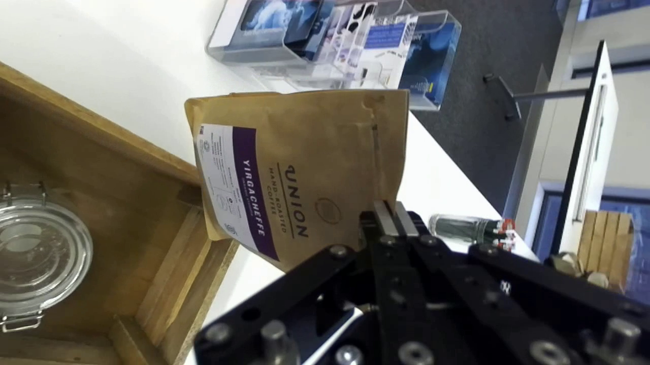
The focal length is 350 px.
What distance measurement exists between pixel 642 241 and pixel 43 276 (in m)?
3.616

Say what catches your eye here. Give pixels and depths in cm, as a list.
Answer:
- brown bag [314, 167]: 18.8 cm

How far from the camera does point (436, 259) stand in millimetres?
117

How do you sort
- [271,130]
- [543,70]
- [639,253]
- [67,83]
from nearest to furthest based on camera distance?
[271,130] < [67,83] < [639,253] < [543,70]

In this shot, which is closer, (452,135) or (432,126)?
(432,126)

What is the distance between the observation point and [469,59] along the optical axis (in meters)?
2.408

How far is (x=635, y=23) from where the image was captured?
309.2cm

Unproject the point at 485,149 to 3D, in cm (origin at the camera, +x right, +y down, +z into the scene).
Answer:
(127.9, -25.4, 268.8)

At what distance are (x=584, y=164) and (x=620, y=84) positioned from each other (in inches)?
62.58

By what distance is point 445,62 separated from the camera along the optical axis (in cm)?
43.4

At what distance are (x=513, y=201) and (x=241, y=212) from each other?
135.97 inches

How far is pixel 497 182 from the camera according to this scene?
2.892 m

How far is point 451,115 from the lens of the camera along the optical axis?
7.587ft

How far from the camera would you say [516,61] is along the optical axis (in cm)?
294.4

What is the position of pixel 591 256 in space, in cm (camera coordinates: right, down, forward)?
(164.2, 44.9, 209.9)

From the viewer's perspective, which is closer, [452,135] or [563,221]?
[563,221]

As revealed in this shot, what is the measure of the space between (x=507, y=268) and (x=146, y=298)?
450mm

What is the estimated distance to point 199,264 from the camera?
0.393 meters
